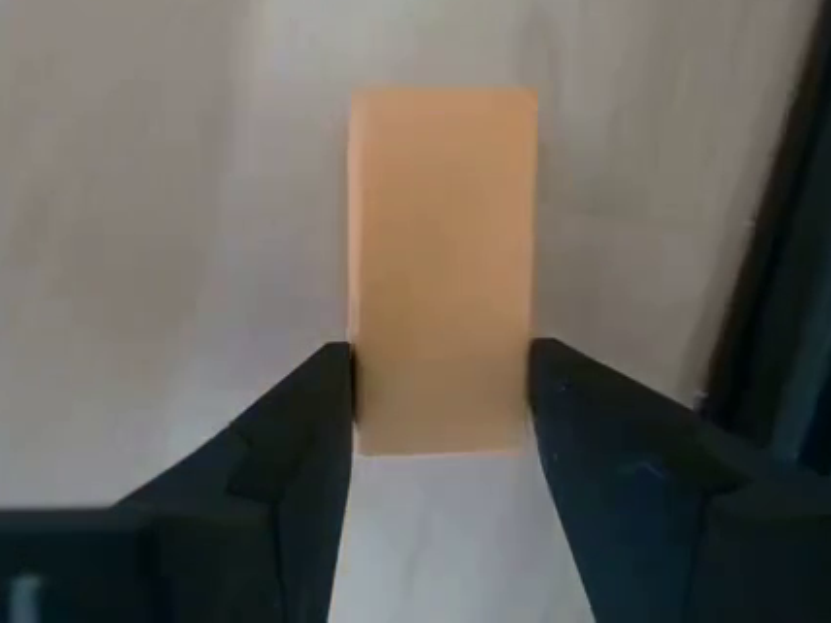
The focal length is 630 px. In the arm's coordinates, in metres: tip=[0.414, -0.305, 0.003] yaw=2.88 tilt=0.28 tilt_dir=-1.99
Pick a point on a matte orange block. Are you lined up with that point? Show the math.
Matte orange block: at (439, 294)
Going straight down, the gripper lands at: (441, 379)
Gap right in the image ≈ -0.002 m
Gap up in the image ≈ 0.016 m
Image right, in the arm's axes = (cos(yaw), sin(yaw)) = (cos(2.88), sin(2.88)) = (-0.966, 0.259)
Image up, in the arm's axes = (-sin(yaw), cos(yaw)) = (-0.259, -0.966)
Move = gap right × image right + gap up × image up = -0.002 × (-0.966, 0.259) + 0.016 × (-0.259, -0.966) = (-0.002, -0.016) m
New position = tip + move = (0.414, -0.305) + (-0.002, -0.016) = (0.412, -0.321) m
Distance to move = √((-0.002)² + (-0.016)²) = 0.016 m
Lined up (within 0.02 m)? 0.016 < 0.02, so yes
